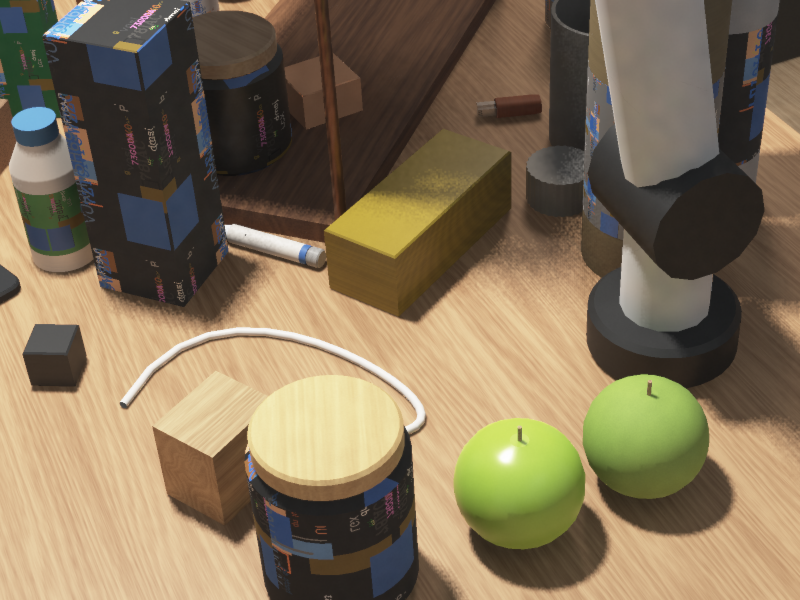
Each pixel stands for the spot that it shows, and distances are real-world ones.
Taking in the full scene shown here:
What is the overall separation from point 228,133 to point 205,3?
22.3 cm

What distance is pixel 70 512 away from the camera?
88.6cm

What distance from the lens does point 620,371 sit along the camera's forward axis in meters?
0.942

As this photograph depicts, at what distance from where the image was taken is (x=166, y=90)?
0.941m

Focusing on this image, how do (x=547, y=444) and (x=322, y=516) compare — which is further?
(x=547, y=444)

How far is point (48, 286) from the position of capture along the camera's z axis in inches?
41.53

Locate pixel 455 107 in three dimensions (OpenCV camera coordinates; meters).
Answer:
(0.046, -0.159, 1.211)

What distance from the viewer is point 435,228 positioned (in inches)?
39.72

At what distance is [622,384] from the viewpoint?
2.805 ft

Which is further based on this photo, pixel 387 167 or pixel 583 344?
pixel 387 167

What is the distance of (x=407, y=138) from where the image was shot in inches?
46.15

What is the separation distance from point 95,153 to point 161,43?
9.3 cm

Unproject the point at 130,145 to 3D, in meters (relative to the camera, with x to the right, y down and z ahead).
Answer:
(-0.174, -0.100, 0.950)

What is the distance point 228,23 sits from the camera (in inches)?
43.26

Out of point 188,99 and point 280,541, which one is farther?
point 188,99

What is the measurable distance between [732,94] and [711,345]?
0.649 feet

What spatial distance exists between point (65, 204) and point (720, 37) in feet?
1.511
